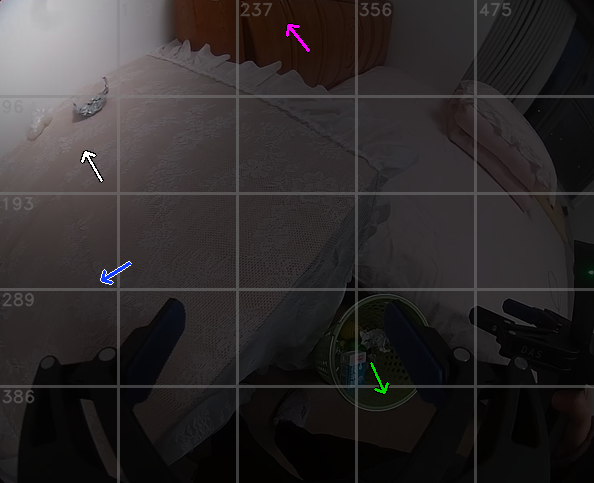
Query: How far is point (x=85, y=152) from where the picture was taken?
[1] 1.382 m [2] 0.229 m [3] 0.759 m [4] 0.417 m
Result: 2
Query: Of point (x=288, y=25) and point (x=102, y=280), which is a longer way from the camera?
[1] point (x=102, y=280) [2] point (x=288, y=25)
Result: 2
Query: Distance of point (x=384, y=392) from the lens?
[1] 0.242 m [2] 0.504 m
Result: 2
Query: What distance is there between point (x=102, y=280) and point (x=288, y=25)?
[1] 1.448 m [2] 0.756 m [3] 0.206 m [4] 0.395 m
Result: 2
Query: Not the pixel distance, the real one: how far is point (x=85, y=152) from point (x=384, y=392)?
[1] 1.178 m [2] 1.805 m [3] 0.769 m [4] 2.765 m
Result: 3
